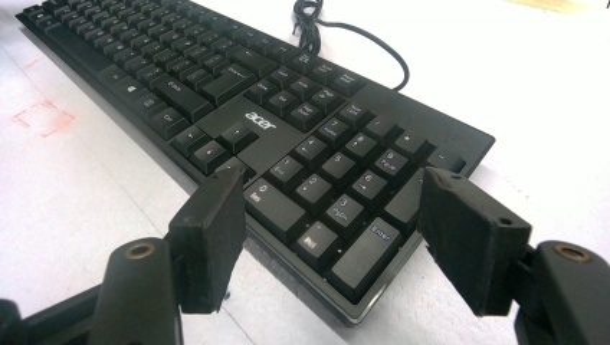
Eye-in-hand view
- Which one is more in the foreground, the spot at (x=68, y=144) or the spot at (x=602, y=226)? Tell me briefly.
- The closer one is the spot at (x=602, y=226).
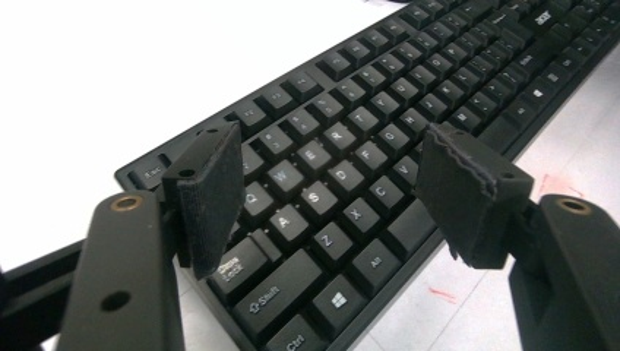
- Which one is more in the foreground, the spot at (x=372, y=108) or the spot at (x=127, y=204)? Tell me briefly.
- The closer one is the spot at (x=127, y=204).
